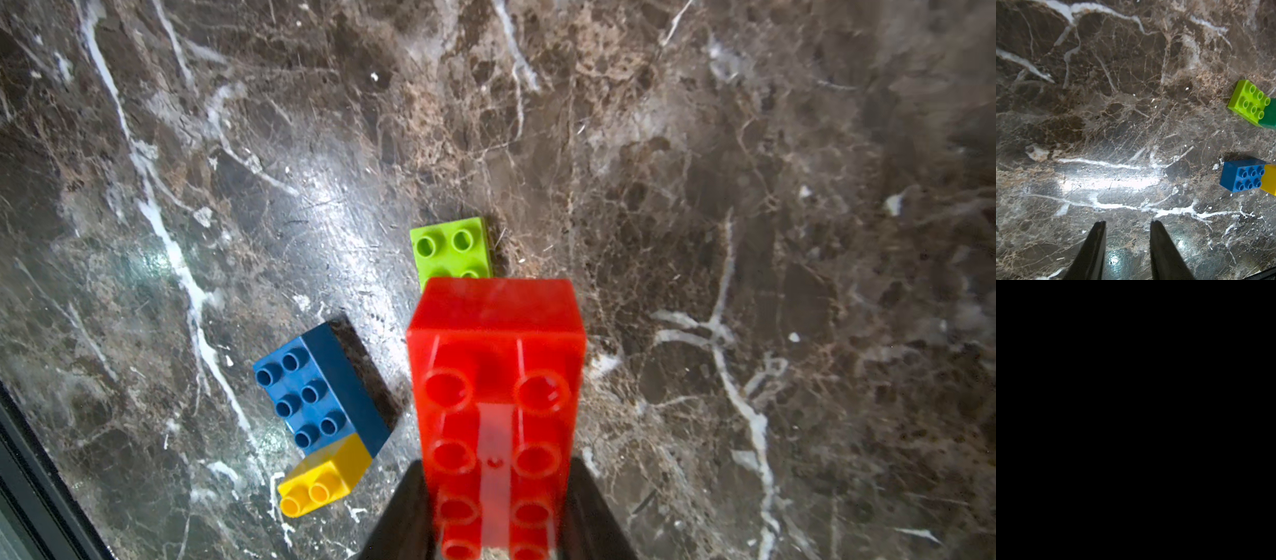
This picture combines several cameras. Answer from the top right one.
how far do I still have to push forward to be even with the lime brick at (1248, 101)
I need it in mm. 116 millimetres.
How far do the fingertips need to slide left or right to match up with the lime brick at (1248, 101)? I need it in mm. 139 millimetres right.
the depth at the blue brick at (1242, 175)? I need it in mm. 187 millimetres.
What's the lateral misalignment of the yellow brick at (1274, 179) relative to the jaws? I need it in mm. 183 millimetres right.
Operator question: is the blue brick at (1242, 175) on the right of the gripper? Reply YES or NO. YES.
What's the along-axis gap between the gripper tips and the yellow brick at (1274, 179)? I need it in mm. 90 millimetres.
